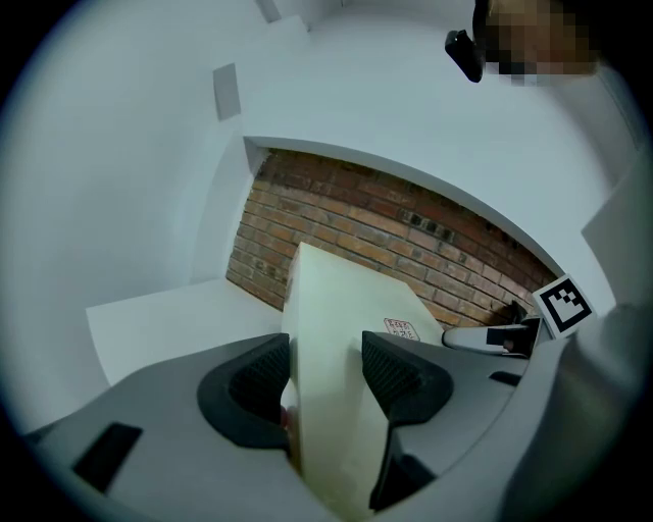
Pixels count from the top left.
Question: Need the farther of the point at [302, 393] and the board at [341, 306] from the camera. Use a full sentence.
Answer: Out of the point at [302, 393] and the board at [341, 306], the one further from the camera is the board at [341, 306].

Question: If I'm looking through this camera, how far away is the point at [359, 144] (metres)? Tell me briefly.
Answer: From the lens, the point at [359, 144] is about 0.425m away.

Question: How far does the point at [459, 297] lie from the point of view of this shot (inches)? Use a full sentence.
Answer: In this image, the depth of the point at [459, 297] is roughly 20.5in.

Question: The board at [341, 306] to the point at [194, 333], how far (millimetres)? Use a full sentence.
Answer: Taking depth into account, the board at [341, 306] and the point at [194, 333] are 515mm apart.

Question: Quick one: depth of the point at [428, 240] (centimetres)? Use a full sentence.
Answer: Seen from the camera, the point at [428, 240] lies at a depth of 54.4cm.

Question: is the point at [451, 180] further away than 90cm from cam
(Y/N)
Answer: N

